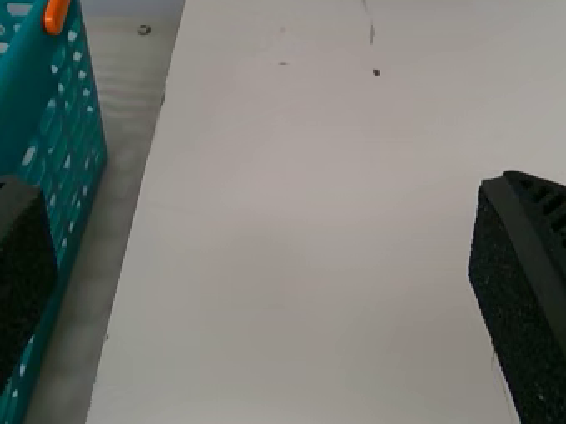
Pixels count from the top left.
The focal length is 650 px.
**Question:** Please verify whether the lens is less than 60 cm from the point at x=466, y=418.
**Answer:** yes

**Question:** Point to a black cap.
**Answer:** No black cap in view, so I can't say.

